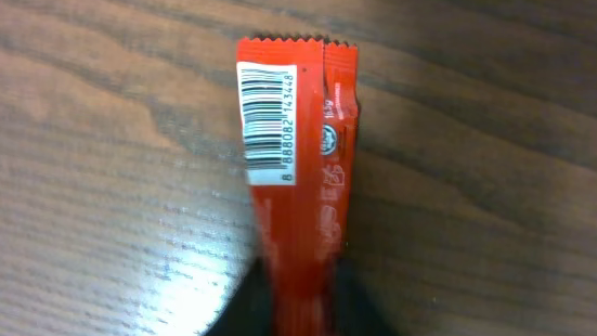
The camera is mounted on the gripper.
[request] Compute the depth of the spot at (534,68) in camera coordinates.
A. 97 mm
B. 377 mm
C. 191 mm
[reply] A. 97 mm
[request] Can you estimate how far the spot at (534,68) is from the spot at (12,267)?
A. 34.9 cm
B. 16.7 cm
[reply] B. 16.7 cm
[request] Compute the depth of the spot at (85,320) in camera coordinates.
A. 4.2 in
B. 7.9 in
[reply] A. 4.2 in
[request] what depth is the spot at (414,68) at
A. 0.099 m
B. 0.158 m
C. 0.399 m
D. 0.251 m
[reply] A. 0.099 m
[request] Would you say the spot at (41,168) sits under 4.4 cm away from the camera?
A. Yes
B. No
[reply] B. No
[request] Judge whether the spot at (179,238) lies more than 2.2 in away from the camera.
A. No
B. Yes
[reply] B. Yes
